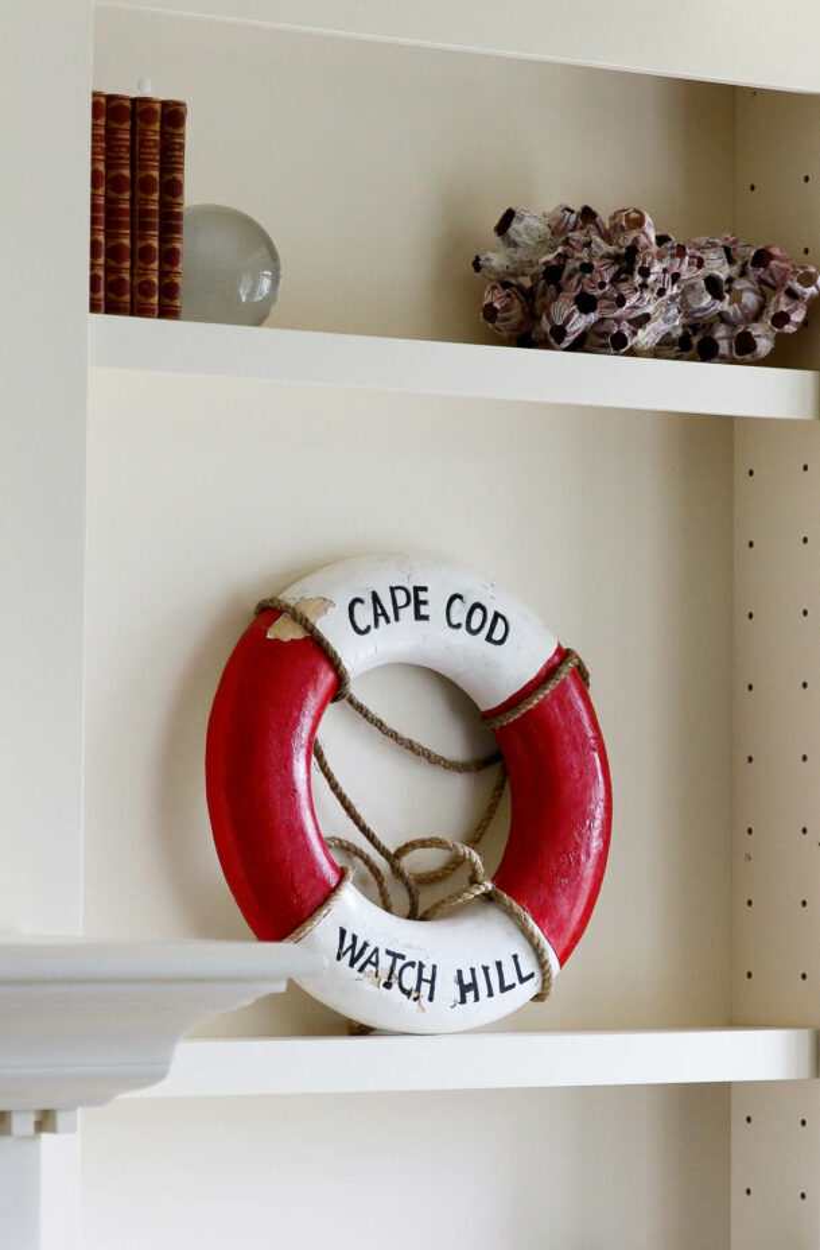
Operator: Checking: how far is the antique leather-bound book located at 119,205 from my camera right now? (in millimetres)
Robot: 2117
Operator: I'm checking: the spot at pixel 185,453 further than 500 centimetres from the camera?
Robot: No
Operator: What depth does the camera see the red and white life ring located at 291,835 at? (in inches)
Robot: 86.5
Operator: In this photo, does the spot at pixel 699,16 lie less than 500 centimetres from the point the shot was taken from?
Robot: Yes
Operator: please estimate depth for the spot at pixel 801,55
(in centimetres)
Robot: 224.1
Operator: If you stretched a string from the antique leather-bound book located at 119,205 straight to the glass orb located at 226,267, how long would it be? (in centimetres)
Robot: 12.5
